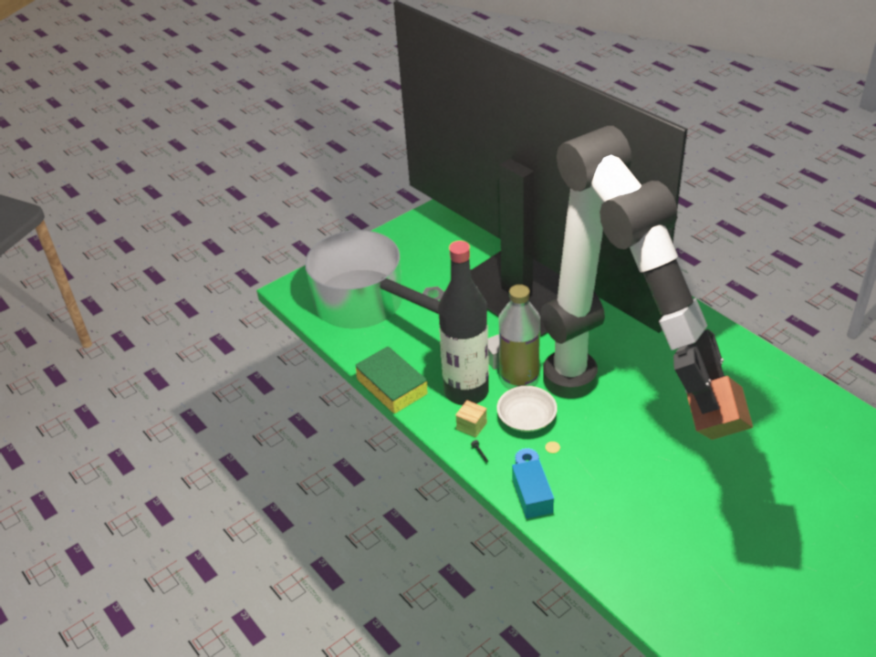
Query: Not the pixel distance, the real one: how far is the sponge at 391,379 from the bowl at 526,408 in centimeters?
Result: 23 centimeters
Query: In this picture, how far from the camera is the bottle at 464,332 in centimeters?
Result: 156 centimeters
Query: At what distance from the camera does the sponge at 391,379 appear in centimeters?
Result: 168 centimeters
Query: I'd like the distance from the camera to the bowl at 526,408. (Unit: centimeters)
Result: 166 centimeters
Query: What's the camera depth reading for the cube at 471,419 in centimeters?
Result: 160 centimeters
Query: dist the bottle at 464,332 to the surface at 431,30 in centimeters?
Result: 52 centimeters
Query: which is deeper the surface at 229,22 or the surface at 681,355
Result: The surface at 229,22
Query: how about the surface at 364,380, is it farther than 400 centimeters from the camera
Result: No
